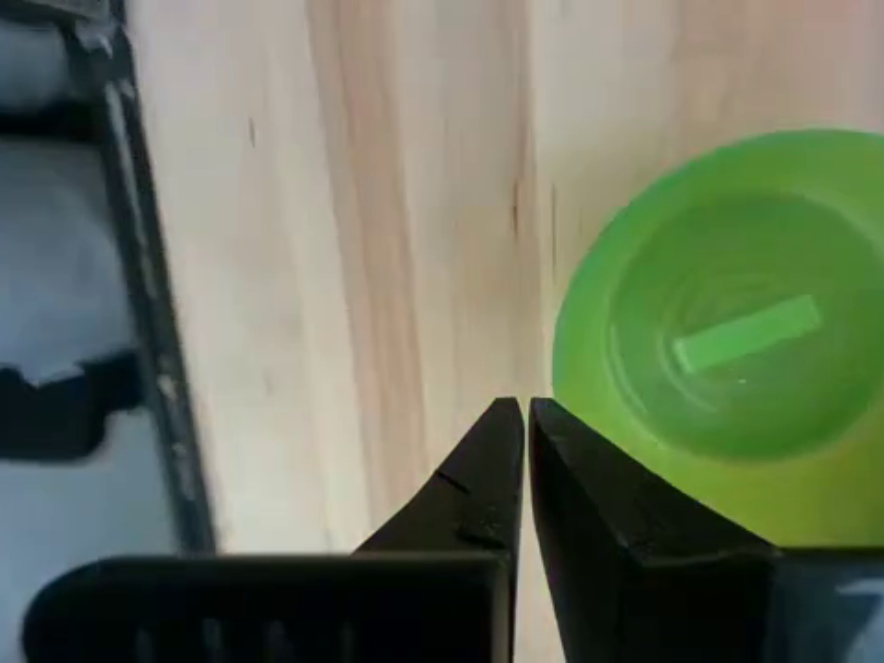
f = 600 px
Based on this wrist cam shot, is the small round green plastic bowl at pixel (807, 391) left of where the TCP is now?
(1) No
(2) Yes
(1) No
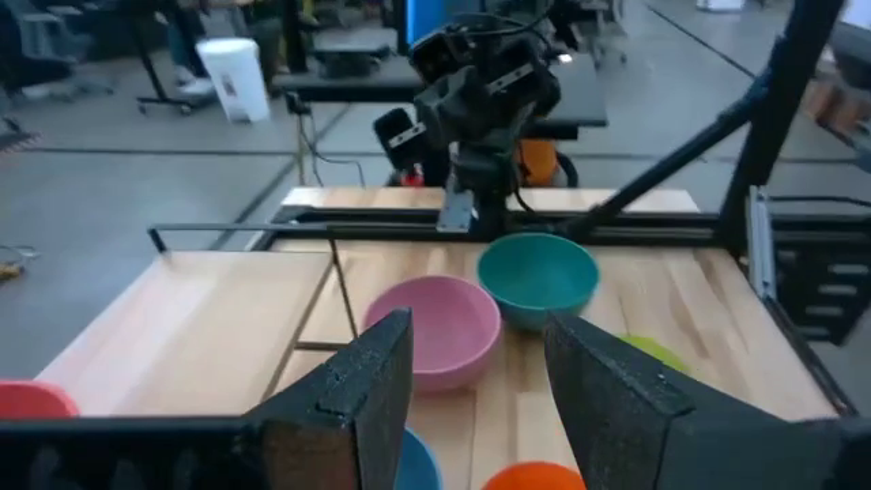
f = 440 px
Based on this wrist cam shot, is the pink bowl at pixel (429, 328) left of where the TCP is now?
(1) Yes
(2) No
(1) Yes
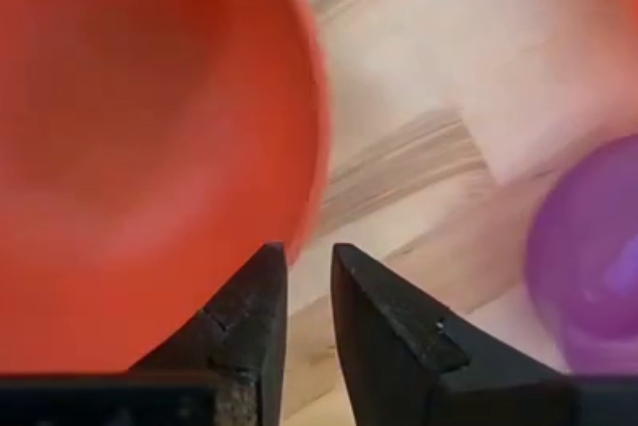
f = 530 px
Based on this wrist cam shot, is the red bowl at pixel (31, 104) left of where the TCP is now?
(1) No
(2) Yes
(2) Yes
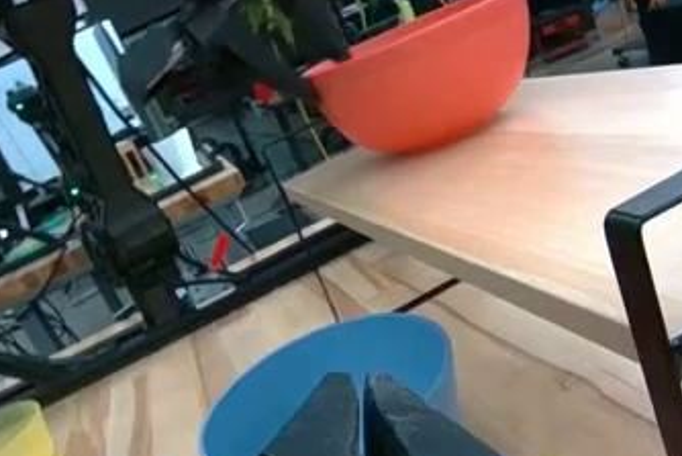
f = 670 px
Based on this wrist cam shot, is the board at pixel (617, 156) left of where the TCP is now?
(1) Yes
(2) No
(2) No
